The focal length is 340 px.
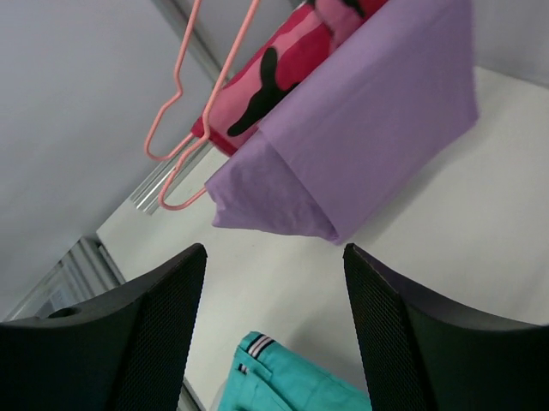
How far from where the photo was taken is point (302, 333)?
0.485 metres

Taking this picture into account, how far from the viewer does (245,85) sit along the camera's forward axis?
318 mm

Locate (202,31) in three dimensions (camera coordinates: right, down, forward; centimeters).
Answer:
(-12.8, -29.8, 56.1)

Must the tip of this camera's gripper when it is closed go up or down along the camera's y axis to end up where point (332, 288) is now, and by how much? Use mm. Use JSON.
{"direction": "down", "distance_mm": 104}

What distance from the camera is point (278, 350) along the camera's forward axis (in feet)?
1.164

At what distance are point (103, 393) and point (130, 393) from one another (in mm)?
10

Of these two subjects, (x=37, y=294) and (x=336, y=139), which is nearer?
(x=336, y=139)

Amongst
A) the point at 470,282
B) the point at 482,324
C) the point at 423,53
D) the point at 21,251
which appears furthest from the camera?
the point at 21,251

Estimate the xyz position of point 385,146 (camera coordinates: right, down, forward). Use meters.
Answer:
(0.111, -0.063, 0.345)

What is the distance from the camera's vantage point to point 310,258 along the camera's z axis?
20.81 inches

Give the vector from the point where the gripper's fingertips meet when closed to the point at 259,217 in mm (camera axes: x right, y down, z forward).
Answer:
(-17, -7, 184)

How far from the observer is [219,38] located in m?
0.673

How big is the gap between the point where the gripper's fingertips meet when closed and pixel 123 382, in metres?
0.087

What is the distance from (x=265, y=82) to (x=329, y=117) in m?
0.078

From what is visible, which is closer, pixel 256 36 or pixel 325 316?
pixel 325 316

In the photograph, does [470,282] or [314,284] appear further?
[314,284]

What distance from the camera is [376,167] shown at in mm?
359

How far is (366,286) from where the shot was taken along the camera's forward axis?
0.110m

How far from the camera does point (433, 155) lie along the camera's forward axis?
1.414 feet

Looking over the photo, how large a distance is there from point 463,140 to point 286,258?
1.093 feet

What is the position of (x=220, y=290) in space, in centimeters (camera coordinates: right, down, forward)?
(-9.6, 14.0, 56.4)

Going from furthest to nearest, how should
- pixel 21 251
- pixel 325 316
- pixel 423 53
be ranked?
1. pixel 21 251
2. pixel 325 316
3. pixel 423 53

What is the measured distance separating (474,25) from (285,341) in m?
0.572

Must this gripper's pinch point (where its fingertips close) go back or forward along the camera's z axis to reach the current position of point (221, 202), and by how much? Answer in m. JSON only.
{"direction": "forward", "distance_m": 0.147}

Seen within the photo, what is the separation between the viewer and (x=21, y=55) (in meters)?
0.484

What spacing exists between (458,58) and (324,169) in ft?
0.547

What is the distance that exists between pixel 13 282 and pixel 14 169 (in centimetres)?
26.0
